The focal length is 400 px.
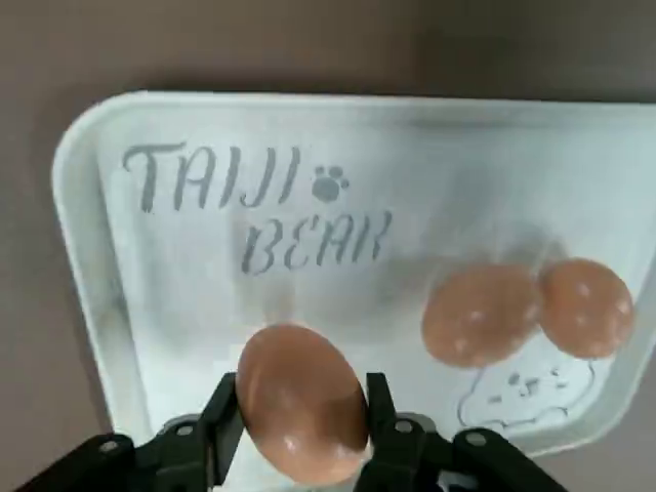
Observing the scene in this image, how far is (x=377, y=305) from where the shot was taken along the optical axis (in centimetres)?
19.5

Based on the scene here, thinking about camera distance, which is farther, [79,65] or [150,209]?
[150,209]

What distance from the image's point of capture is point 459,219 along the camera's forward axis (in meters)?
0.188

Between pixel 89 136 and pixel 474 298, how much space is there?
0.524ft

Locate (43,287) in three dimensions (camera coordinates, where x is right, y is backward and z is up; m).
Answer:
(-0.110, -0.152, -0.015)

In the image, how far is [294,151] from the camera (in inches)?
6.10

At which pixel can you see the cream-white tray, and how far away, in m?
(153, 256), 0.156 m

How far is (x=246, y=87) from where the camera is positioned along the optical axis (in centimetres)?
14.3

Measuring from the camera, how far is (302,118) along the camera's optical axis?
5.94 inches

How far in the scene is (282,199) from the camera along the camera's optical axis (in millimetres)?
161

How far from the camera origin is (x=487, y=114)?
170 millimetres

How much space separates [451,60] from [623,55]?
0.282ft

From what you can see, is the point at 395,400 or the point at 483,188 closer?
the point at 483,188

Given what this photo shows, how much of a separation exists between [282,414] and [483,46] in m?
0.159

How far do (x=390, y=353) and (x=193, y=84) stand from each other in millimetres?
155

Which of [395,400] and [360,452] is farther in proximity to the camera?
[395,400]

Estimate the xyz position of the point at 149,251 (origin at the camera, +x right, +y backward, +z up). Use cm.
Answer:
(-7.1, -15.5, -0.2)

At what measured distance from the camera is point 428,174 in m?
0.174
